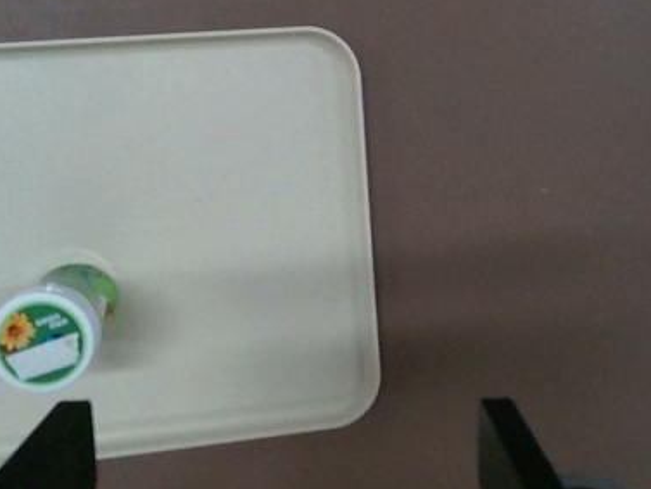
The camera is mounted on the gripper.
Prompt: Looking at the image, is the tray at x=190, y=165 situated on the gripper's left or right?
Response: Going by the photo, left.

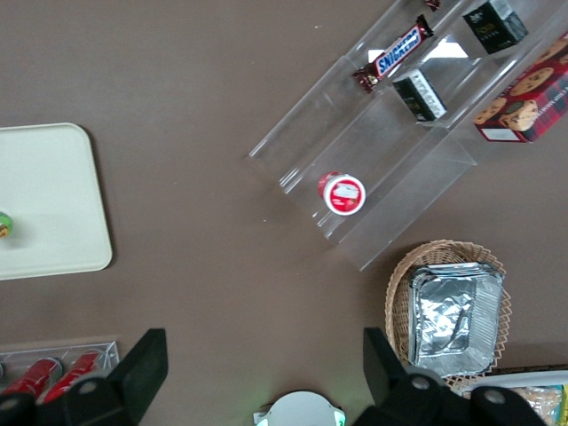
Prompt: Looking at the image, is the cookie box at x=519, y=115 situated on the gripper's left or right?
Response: Going by the photo, right.

